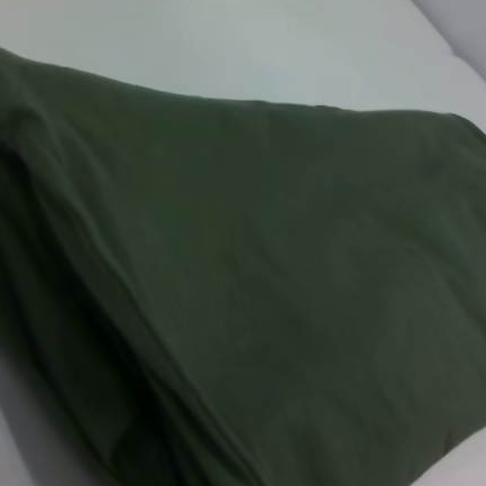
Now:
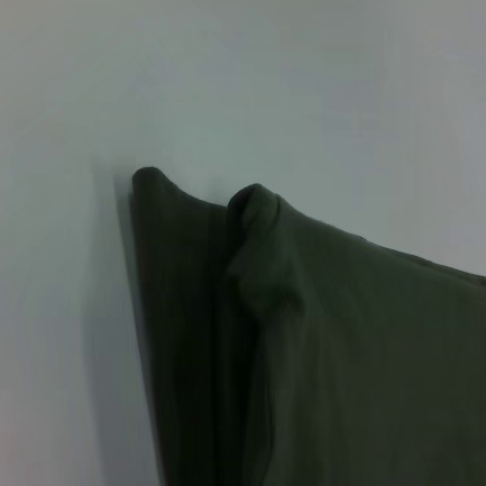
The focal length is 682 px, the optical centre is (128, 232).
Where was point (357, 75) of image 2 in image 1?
[124, 18]
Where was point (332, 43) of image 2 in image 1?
out of view
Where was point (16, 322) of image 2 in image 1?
out of view
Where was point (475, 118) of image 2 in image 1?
[261, 25]
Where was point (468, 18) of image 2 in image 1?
out of view
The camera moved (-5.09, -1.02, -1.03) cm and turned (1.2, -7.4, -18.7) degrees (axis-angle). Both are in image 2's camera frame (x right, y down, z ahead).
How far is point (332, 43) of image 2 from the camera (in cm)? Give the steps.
Same point in image 1: out of view, so can't triangulate
Estimated depth: about 43.1 cm
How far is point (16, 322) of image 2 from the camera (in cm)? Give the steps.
Same point in image 1: out of view, so can't triangulate
Estimated depth: about 19.9 cm
